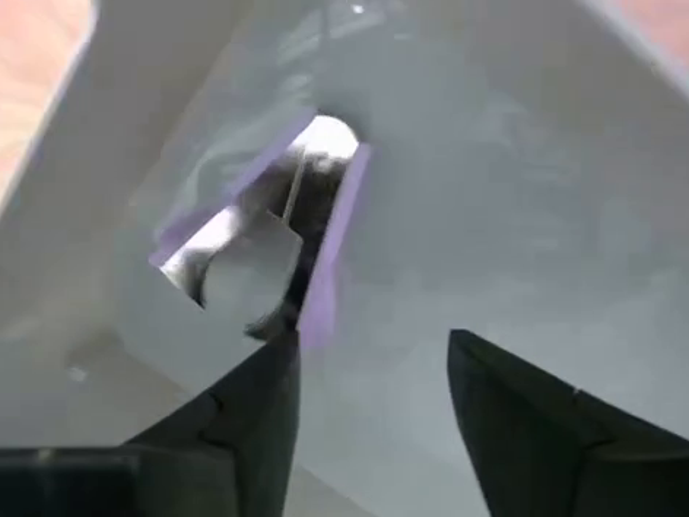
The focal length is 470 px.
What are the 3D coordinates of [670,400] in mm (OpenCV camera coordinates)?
(97, 42, 142)

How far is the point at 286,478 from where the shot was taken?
8.8 centimetres

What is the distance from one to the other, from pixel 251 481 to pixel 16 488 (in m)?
0.034

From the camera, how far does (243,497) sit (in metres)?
0.061

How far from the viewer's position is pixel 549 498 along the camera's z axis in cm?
6.6

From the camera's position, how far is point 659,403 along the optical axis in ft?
0.471

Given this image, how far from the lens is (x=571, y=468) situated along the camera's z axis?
61mm

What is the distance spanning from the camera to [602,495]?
5.5 centimetres

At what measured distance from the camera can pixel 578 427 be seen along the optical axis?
0.207ft

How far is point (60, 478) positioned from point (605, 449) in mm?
58

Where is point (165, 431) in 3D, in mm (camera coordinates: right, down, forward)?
(-24, 23, 61)

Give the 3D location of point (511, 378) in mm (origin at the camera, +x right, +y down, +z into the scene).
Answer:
(28, 20, 79)

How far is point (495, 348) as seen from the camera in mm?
93

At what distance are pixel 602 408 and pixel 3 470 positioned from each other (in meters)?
0.073

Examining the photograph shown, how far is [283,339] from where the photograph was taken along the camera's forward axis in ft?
0.327
